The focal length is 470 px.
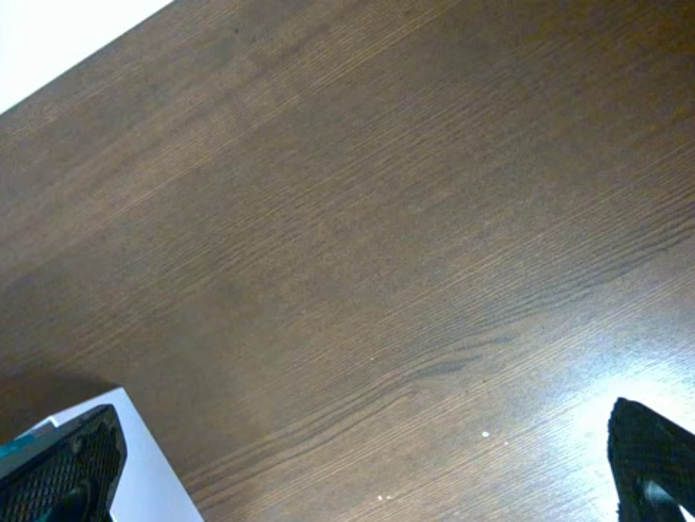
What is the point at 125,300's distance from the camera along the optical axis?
43.2cm

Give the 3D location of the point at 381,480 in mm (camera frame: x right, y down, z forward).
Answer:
(30, 190, 407)

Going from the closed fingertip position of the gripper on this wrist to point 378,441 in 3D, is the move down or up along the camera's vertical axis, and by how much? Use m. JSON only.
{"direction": "down", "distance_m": 0.122}

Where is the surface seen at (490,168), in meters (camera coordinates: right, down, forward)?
(0.123, -0.080, 0.405)

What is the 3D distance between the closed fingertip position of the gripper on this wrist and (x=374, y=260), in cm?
32.0

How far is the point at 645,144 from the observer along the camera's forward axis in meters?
0.39

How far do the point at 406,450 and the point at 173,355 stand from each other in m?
0.22

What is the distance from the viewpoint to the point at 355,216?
1.361ft

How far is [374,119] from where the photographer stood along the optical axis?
16.37 inches

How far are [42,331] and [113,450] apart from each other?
1.421ft

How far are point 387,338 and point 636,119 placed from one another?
283mm

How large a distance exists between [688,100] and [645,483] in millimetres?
432

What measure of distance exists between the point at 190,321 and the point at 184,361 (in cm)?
3.7

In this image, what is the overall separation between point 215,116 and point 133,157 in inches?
3.36

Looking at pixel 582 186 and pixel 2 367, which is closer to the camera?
pixel 582 186

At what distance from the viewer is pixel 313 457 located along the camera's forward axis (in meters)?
0.41

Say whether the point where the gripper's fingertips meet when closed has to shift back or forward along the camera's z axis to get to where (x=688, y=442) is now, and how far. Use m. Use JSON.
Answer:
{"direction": "back", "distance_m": 0.023}

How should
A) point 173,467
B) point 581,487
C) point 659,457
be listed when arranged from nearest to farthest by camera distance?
point 659,457
point 581,487
point 173,467

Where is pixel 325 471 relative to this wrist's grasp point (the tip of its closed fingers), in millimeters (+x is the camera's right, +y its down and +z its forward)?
(-20, 150, 316)

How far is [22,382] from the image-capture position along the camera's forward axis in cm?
44.0

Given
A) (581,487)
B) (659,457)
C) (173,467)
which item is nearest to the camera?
(659,457)

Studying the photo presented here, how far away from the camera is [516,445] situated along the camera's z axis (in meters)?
0.40

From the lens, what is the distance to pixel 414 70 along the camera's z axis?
41.4cm

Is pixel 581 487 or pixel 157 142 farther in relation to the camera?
pixel 157 142

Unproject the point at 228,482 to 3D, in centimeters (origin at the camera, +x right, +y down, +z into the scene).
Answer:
(-10.7, 19.7, 41.9)

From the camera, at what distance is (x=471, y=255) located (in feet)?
1.33

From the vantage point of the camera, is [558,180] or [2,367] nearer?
[558,180]
